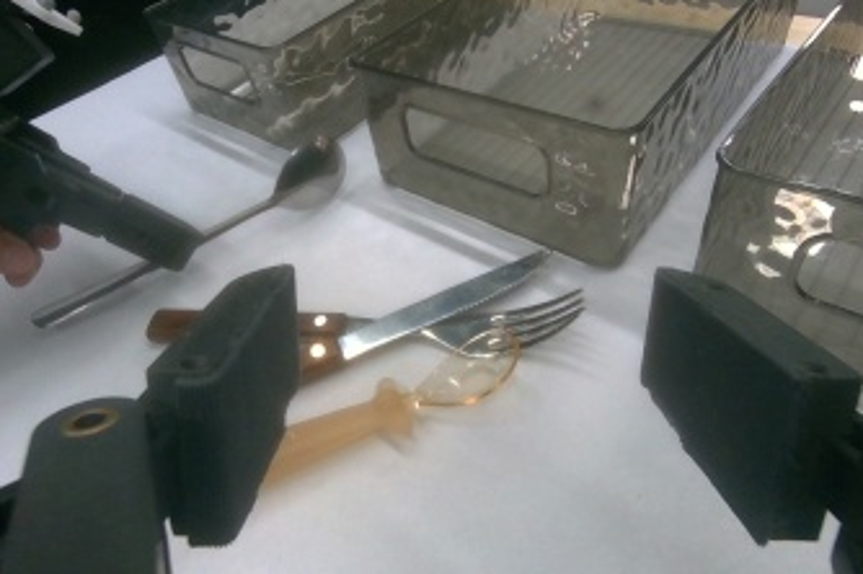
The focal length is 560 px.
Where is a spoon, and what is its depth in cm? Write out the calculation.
Pixel: (463, 378)
Endpoints: (377, 385), (402, 436)
Size in the image = √((402 - 377)² + (436 - 385)²) = 57 px
Physical size ≈ 2.2 cm
Depth = focal length · physical size / size in the image = 560 · 2.2 / 57 = 21.6 cm
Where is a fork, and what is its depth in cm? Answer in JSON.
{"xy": [536, 321], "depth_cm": 24.3}
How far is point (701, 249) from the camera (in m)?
0.218
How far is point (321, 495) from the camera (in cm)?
20.6
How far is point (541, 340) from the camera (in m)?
0.238
